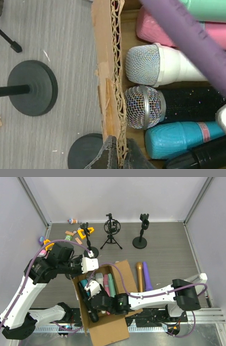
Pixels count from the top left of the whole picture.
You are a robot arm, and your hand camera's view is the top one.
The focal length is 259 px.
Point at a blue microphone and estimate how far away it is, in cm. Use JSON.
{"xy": [178, 138], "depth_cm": 28.9}
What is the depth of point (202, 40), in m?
0.06
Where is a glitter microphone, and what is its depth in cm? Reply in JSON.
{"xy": [154, 106], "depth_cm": 27.1}
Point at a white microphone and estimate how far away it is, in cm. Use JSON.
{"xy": [161, 64], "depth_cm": 27.6}
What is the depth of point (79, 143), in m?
0.48
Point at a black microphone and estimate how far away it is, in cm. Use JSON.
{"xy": [208, 156], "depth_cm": 27.5}
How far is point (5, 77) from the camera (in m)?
0.53
